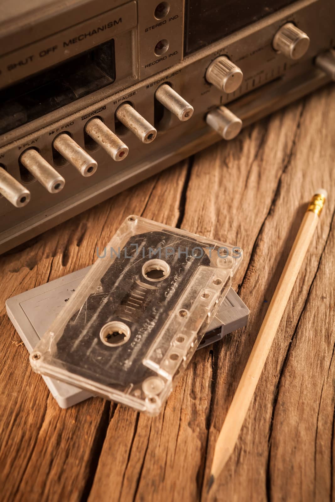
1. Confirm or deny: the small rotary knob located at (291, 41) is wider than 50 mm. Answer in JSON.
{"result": false}
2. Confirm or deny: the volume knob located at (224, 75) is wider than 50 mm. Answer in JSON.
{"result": false}
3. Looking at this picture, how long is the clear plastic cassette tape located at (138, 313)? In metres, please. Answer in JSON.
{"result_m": 0.10}
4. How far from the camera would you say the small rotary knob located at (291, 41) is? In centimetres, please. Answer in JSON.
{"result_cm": 53}
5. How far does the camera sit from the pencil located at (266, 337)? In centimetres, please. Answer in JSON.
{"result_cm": 47}
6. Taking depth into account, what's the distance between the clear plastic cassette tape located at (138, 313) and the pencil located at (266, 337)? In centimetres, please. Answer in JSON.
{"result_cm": 7}
